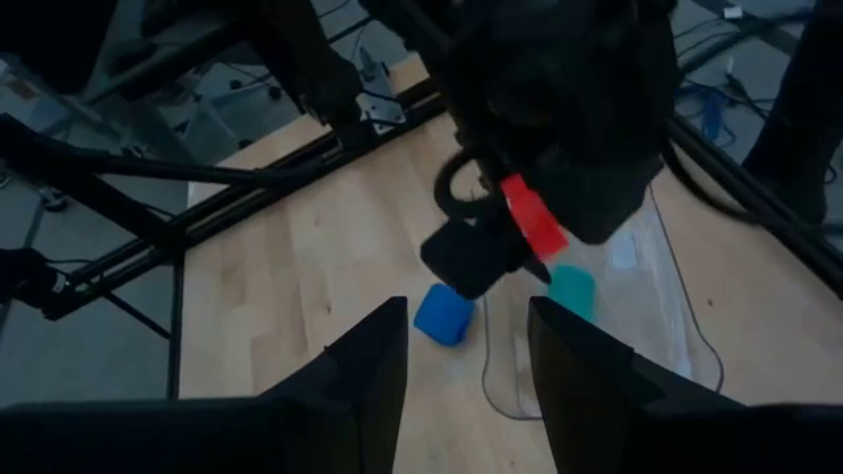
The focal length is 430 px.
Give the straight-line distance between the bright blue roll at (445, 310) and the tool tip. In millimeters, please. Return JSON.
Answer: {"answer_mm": 352}
